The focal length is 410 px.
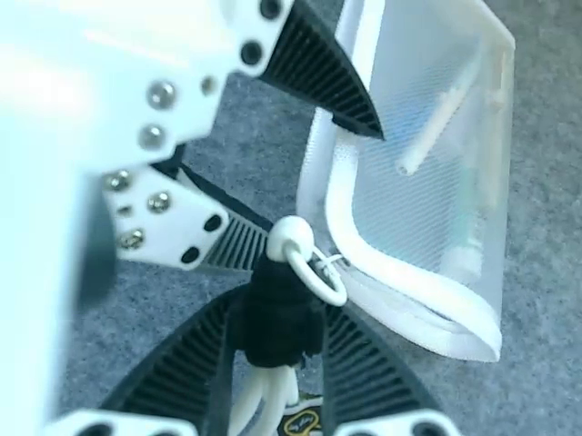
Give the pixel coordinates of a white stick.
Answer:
(436, 127)

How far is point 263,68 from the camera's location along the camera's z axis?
0.108m

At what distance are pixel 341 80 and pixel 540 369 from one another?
0.587ft

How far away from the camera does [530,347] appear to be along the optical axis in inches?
8.29

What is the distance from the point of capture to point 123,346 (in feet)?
0.616

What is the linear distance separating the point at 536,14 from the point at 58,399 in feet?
1.333

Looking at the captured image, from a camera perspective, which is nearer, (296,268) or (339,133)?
(296,268)

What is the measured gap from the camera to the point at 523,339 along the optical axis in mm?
212

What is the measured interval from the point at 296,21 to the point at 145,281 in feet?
0.476

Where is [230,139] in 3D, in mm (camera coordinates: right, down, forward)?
(-41, -45, 235)

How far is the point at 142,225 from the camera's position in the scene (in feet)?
0.326

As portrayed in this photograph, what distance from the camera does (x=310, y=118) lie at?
24.9cm

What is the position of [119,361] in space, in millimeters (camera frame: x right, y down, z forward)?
(-82, 65, 185)

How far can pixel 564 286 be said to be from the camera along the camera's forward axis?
0.744 feet

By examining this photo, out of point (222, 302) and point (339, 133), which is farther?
point (339, 133)

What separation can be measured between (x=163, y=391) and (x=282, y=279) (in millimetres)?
36

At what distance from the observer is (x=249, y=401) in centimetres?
11.3

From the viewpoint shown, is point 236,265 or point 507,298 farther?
point 507,298
